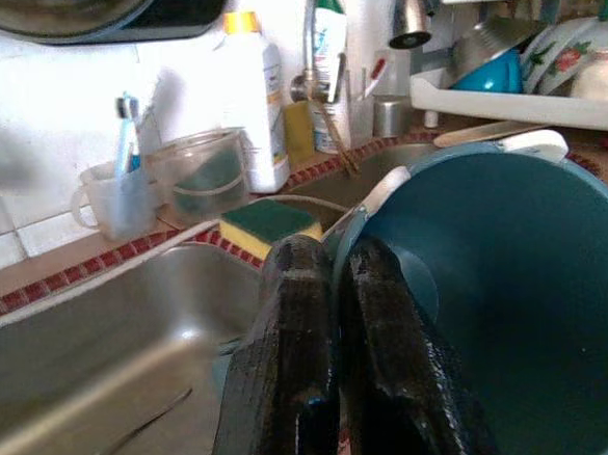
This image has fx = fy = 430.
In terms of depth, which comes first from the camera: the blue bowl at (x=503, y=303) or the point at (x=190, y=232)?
the blue bowl at (x=503, y=303)
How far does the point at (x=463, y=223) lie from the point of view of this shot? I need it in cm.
about 11.3 cm
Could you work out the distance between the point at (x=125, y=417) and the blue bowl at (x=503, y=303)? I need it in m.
about 0.460 m
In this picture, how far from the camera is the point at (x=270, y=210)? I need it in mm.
about 470 mm
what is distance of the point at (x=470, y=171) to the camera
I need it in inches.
about 3.4 in
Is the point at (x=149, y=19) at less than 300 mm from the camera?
no
